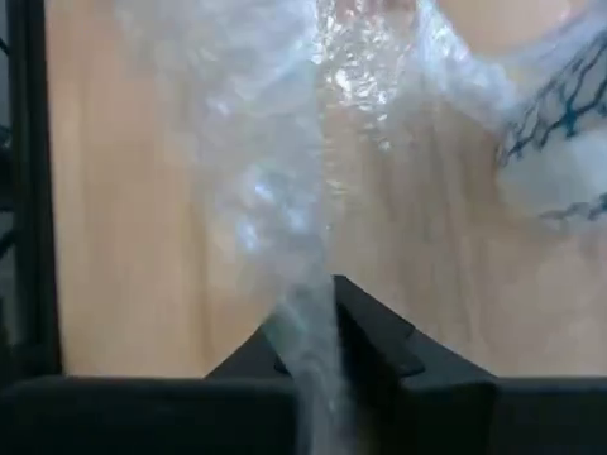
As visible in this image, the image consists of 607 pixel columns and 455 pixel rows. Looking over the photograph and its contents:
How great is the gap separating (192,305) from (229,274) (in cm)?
1.9

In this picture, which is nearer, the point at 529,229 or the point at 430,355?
the point at 430,355

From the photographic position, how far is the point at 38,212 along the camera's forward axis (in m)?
0.163

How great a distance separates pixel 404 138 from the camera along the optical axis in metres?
0.174

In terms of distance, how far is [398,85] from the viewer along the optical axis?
0.577 feet

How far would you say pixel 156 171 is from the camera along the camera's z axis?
0.169 m

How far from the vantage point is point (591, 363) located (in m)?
0.166

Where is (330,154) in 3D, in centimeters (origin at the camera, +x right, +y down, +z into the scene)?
(1.1, -3.1, 17.3)

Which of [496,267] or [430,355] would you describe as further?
[496,267]

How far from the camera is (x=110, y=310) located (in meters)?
0.161

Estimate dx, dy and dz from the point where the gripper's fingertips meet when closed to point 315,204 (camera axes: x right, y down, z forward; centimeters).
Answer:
(-0.4, -2.9, 6.1)

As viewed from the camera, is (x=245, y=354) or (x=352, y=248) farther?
(x=352, y=248)

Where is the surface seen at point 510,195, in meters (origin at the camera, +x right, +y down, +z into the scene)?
(0.085, -0.013, 0.169)

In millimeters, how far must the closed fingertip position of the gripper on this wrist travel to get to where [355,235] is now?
63

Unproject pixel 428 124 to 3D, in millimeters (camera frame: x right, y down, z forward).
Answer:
(53, -44, 174)

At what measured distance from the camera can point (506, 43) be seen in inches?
7.10

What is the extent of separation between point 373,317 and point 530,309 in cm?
11.9

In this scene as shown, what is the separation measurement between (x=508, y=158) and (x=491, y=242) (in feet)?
0.112

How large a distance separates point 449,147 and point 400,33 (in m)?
0.055

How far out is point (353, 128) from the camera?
174 mm

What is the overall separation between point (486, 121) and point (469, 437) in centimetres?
16.2

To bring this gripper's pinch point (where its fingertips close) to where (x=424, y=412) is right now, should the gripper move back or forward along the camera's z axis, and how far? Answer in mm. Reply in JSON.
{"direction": "back", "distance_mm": 61}

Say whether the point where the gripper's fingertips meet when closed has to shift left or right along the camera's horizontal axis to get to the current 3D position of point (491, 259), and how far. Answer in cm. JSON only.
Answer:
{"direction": "right", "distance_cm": 6.8}

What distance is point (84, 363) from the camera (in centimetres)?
15.9

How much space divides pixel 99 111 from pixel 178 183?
45 millimetres
